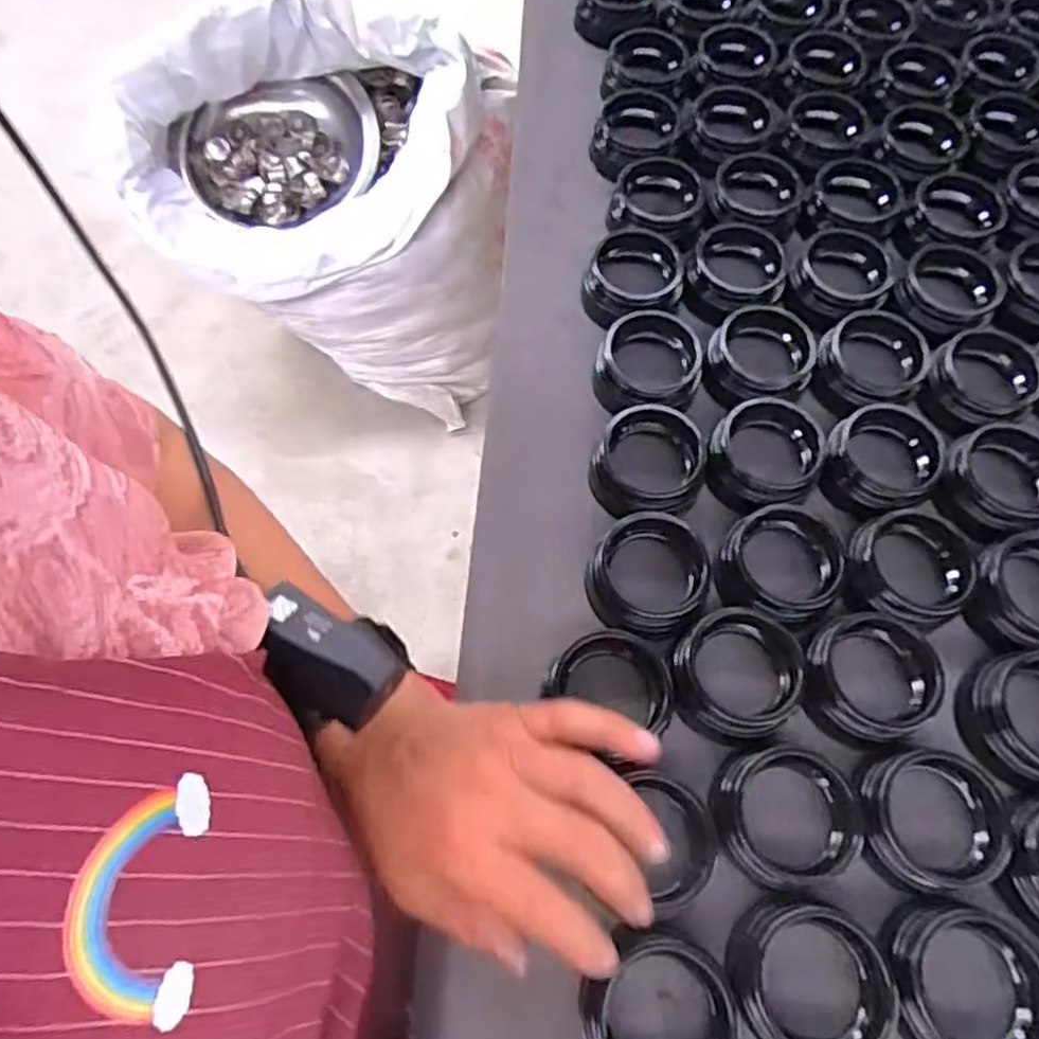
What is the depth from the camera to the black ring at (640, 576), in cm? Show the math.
Opposite edges: (584, 580), (710, 580)
True size parallel to the image plane ≈ 6.9 cm
Apparent size = 710 - 584 = 126 px
Focal length ≈ 760 px
Distance = focal length × true size / apparent size = 760 × 6.9 / 126 = 41.6 cm
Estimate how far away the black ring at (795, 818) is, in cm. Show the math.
Opposite edges: (712, 817), (860, 817)
True size parallel to the image plane ≈ 7.0 cm
Apparent size = 860 - 712 = 148 px
Distance = focal length × true size / apparent size = 760 × 7.0 / 148 = 35.9 cm
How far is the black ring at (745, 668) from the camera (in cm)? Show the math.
Opposite edges: (737, 608), (737, 744)
True size parallel to the image plane ≈ 6.9 cm
Apparent size = 744 - 608 = 136 px
Distance = focal length × true size / apparent size = 760 × 6.9 / 136 = 38.6 cm
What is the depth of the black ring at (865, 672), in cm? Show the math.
Opposite edges: (804, 683), (945, 684)
True size parallel to the image plane ≈ 7.3 cm
Apparent size = √((945 - 804)² + (684 - 683)²) = 141 px
Distance = focal length × true size / apparent size = 760 × 7.3 / 141 = 39.3 cm
